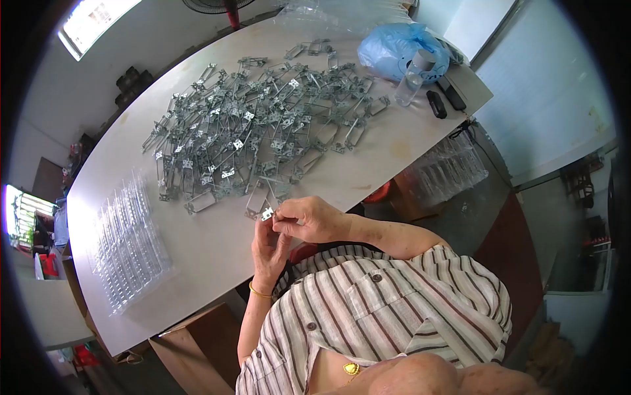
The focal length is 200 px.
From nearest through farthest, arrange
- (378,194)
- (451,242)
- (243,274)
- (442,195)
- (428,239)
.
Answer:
(428,239)
(243,274)
(442,195)
(378,194)
(451,242)

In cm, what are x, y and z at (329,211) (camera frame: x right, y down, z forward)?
(2.2, 1.6, 35.0)

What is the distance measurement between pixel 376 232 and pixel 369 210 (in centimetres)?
115.1

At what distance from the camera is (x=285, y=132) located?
483mm

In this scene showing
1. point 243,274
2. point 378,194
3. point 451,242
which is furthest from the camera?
point 451,242

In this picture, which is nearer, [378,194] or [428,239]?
[428,239]

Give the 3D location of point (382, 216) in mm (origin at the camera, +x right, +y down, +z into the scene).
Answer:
(511, 107, 1518)

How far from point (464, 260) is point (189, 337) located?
98.6 cm

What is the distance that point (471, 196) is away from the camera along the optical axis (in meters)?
1.22

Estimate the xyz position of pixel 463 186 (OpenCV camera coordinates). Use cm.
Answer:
(62.8, -7.1, 69.6)

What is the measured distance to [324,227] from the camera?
1.125 feet

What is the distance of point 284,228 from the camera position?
35.4 centimetres

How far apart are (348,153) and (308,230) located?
0.794ft

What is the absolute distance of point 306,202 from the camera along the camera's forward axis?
342 millimetres

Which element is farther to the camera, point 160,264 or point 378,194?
point 378,194

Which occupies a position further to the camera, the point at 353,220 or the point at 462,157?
the point at 462,157

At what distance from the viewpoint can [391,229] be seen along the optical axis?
0.37m

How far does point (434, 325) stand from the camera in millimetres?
168

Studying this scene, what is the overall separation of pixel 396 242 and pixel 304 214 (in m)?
0.19

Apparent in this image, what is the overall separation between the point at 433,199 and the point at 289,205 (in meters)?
0.64

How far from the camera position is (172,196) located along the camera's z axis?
445 millimetres

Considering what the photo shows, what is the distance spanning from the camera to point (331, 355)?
0.626 ft

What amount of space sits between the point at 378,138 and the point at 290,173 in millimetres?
253
